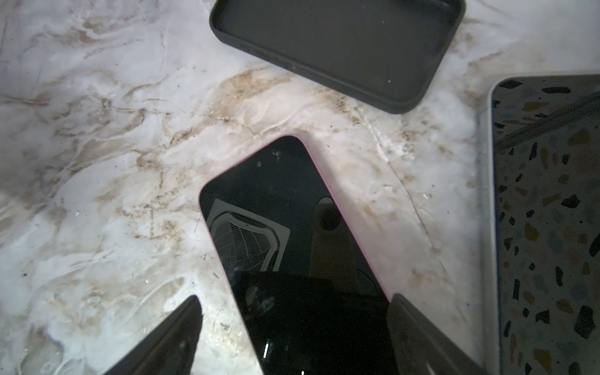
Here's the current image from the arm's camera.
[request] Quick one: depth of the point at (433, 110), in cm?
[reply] Approximately 11.8 centimeters
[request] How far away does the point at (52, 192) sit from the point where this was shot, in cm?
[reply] Approximately 15.9 centimeters
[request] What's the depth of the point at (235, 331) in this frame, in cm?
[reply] Approximately 11.9 centimeters
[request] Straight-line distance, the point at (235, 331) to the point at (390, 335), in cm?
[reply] Approximately 8.1 centimeters
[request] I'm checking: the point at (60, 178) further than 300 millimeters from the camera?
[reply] Nope
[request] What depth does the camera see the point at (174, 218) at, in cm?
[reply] Approximately 13.6 centimeters
